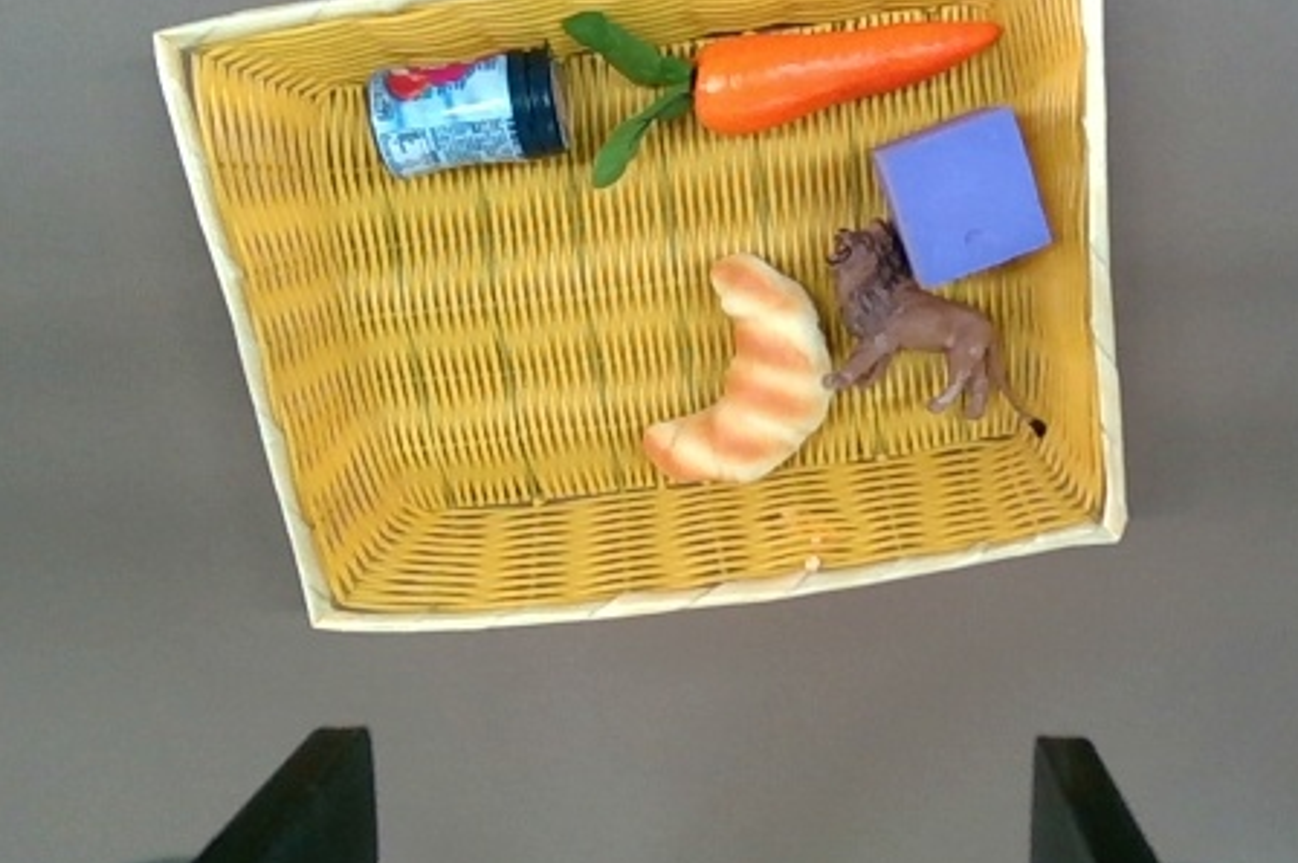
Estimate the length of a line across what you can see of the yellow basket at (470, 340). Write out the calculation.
True size ≈ 38.1 cm
Opposite edges: (241, 347), (1105, 210)
Apparent size = √((1105 - 241)² + (347 - 210)²) = 875 px
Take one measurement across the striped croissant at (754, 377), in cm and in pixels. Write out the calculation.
True size ≈ 10.3 cm
Opposite edges: (713, 478), (793, 283)
Apparent size = √((793 - 713)² + (478 - 283)²) = 211 px
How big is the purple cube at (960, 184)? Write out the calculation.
True size ≈ 6.3 cm
Opposite edges: (940, 126), (990, 265)
Apparent size = √((990 - 940)² + (265 - 126)²) = 148 px
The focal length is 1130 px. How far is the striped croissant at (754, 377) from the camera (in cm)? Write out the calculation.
Depth = focal length × true size / apparent size = 1130 × 10.3 / 211 = 55.2 cm
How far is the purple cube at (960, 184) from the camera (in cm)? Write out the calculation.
Depth = focal length × true size / apparent size = 1130 × 6.3 / 148 = 48.1 cm
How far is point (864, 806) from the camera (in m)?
0.629
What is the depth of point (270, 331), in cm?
50.3
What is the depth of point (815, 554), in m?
0.531
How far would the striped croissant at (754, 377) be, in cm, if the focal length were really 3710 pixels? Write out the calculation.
Depth = focal length × true size / apparent size = 3710 × 10.3 / 211 = 181.1 cm
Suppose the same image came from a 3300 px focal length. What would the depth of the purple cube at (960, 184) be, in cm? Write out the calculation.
Depth = focal length × true size / apparent size = 3300 × 6.3 / 148 = 140.5 cm
